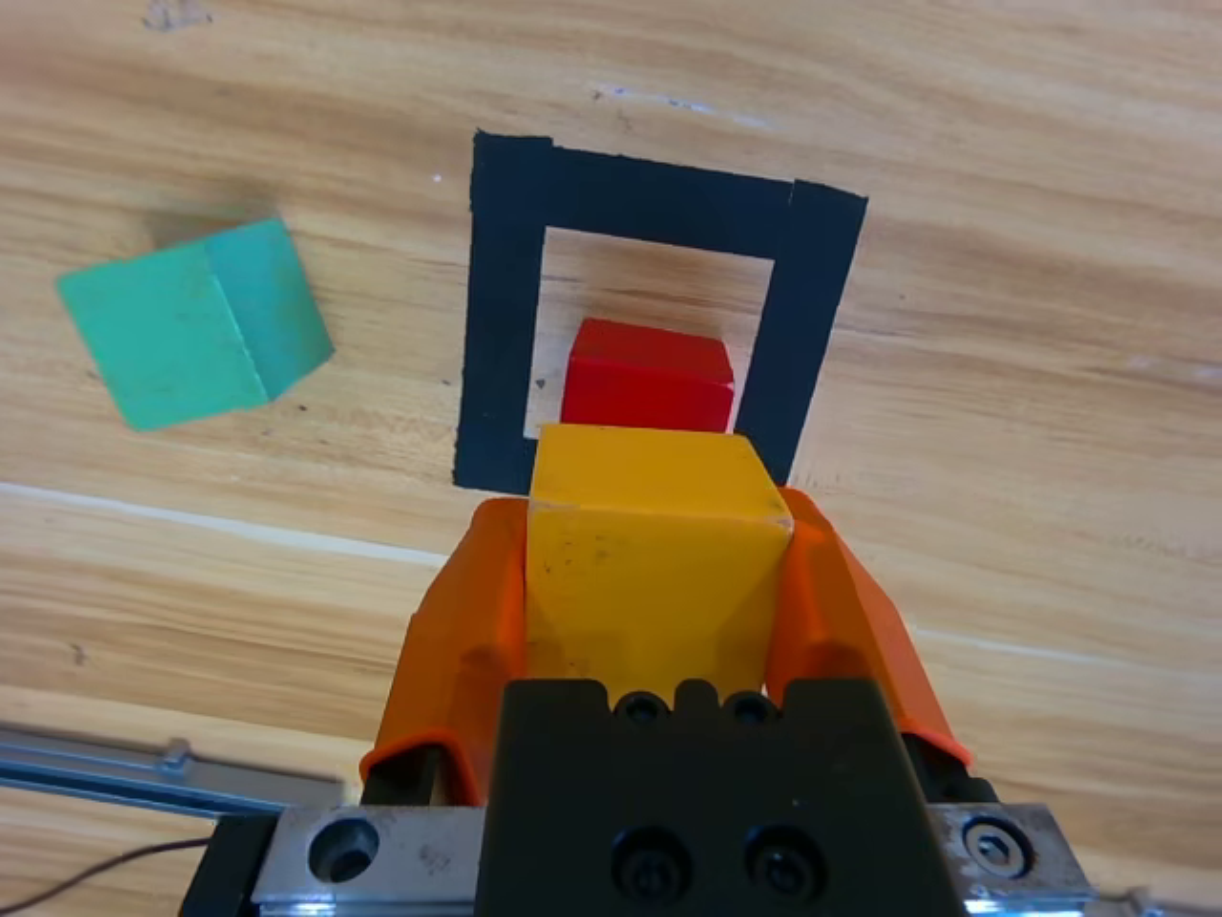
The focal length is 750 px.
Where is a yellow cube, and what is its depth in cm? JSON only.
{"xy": [653, 554], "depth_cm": 12.3}
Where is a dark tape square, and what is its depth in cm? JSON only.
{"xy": [503, 304], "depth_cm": 21.0}
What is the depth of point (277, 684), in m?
0.278
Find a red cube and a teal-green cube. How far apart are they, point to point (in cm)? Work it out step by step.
Red cube: at (650, 377), depth ≈ 17.5 cm
Teal-green cube: at (193, 319), depth ≈ 17.5 cm
Offset across the image ≈ 10.8 cm
Depth offset = 17.5 - 17.5 = 0.0 cm
Distance = √(offset across the image² + depth offset²) = √(10.8² + 0.0²) = 10.8 cm
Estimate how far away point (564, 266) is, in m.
0.204
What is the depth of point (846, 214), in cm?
19.4
